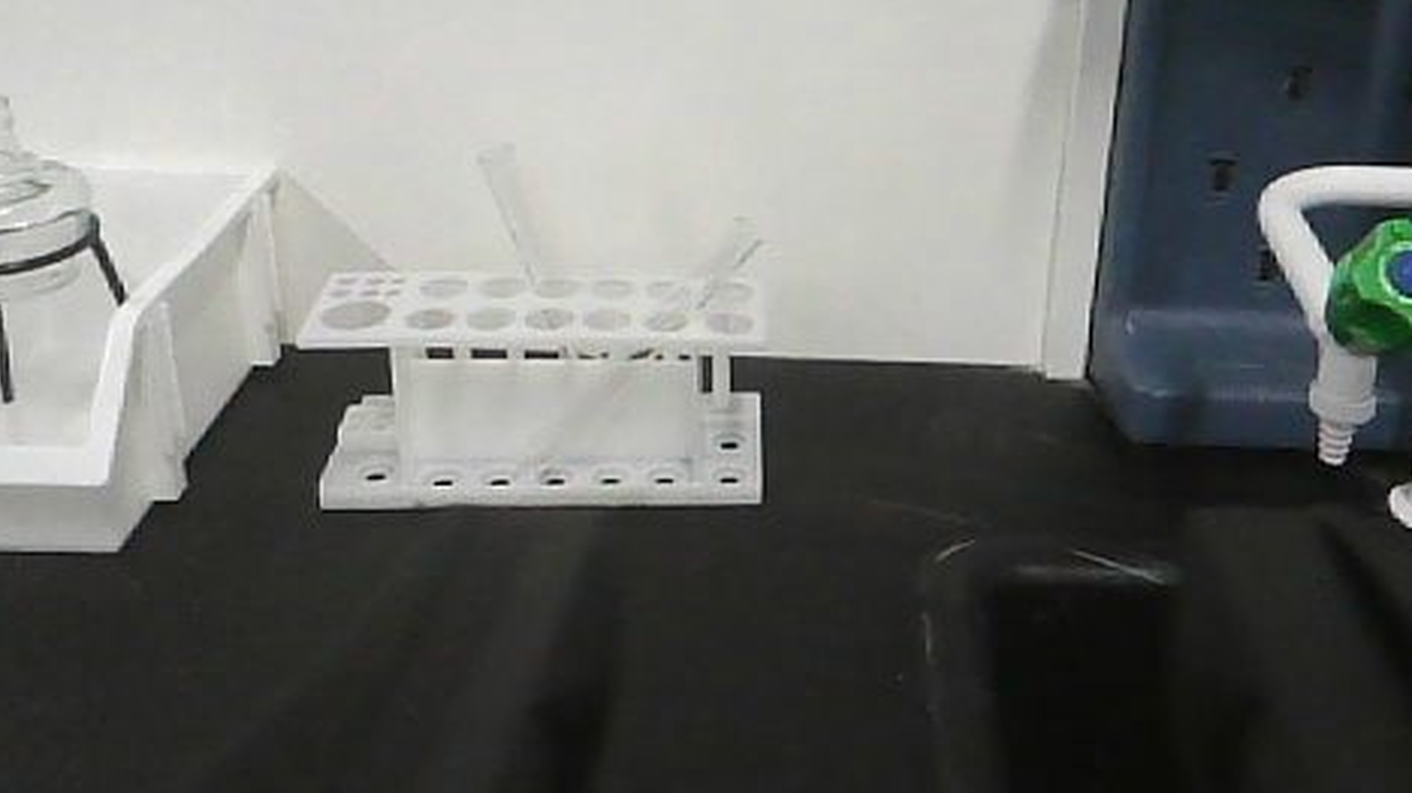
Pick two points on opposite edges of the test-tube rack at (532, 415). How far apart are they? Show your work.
Real span ≈ 11.4 cm
Edge pixels: (532, 281), (532, 505)
Span in pixels = 505 - 281 = 224 px
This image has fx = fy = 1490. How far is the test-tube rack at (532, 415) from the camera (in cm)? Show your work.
Distance = focal length * real span / span in pixels = 1490 * 11.4 / 224 = 75.8 cm
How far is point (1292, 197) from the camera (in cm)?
68.0
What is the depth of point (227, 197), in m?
0.831
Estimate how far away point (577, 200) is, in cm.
86.7
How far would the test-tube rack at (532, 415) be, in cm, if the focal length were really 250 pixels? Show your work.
Distance = focal length * real span / span in pixels = 250 * 11.4 / 224 = 12.7 cm
